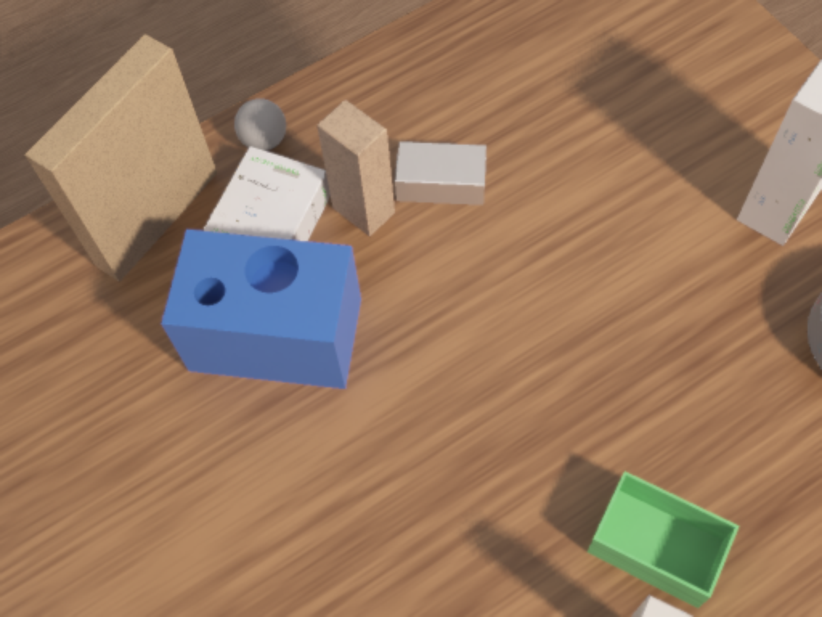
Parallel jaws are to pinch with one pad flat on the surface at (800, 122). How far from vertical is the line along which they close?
90°
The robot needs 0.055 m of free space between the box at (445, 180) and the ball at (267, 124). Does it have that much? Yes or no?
yes
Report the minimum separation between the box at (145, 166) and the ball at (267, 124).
0.023 m
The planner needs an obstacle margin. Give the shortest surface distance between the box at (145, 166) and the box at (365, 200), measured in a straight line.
0.084 m
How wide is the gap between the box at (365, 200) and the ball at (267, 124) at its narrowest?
0.056 m
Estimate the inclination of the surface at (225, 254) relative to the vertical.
90°
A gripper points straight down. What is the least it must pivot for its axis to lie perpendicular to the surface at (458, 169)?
0°
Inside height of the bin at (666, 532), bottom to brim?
0.028 m
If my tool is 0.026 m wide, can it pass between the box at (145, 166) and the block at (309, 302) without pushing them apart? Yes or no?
yes
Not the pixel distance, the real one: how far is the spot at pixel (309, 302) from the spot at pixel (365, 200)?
0.089 m
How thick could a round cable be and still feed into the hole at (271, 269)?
0.030 m
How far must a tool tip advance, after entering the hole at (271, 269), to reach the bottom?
0.019 m
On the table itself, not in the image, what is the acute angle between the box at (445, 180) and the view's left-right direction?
4°
